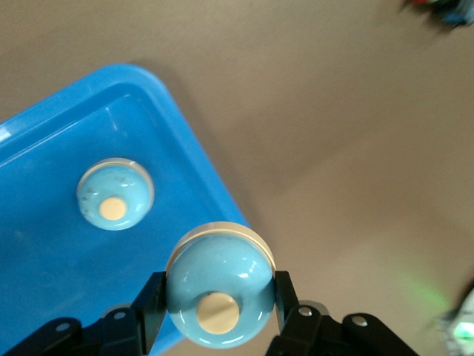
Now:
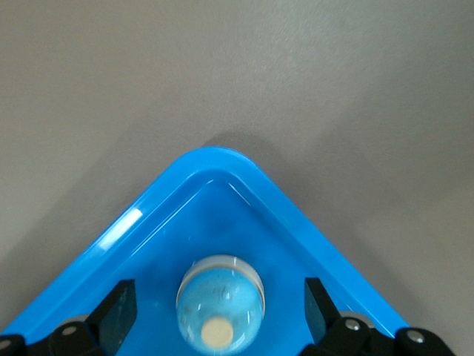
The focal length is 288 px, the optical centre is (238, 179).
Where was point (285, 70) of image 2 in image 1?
[203, 24]
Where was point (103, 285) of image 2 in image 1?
[5, 164]
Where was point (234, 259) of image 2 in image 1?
[132, 162]
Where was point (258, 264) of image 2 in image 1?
[152, 170]
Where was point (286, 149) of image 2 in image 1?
[191, 86]
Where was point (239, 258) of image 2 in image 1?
[137, 162]
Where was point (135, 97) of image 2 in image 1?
[67, 1]
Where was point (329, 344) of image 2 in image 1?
on the gripper
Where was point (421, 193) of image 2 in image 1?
[275, 142]
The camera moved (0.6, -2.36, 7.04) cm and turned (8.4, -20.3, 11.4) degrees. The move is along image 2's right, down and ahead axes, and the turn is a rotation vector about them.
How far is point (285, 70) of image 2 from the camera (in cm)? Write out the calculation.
In image 1: (203, 24)
Lens distortion: small
With the camera's turn undone = (203, 24) rotated by (-8.4, 20.3, -11.4) degrees = (280, 74)
Shift in x = 280 - 285 = -5 px, too small to triangulate
Depth ≈ 19.3 cm
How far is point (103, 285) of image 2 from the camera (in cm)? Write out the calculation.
In image 1: (5, 164)
Lens distortion: small
With the camera's turn undone = (5, 164) rotated by (-8.4, 20.3, -11.4) degrees = (144, 235)
Shift in y = 235 - 285 = -50 px
Pixels from centre = 235 - 179 = 56 px
Depth = (focal length * move down - pixels from centre * move ahead) / shift = (288 * (-2.36) - 56 * 7.04) / (-50) = (-679.68 - 394.24) / (-50) = -1073.92 / (-50) = 21.5 cm
